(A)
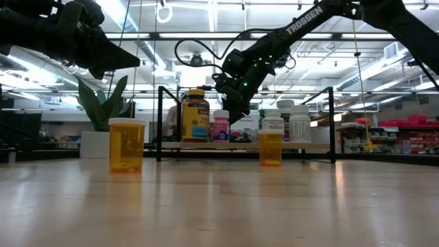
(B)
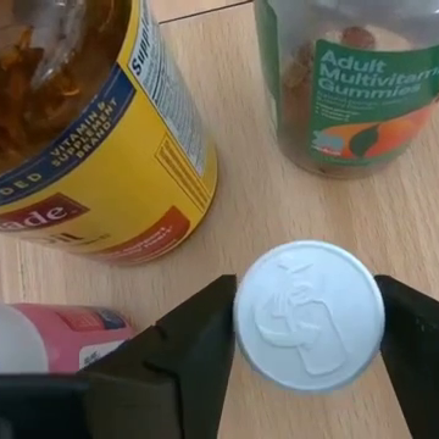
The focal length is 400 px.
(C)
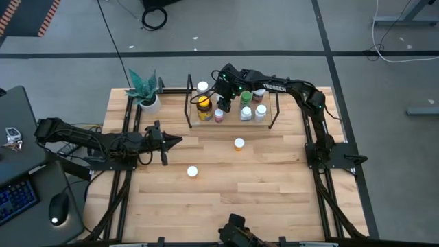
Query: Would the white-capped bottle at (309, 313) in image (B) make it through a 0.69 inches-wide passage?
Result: No
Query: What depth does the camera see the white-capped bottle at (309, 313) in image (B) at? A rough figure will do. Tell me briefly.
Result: Its depth is about 3 inches.
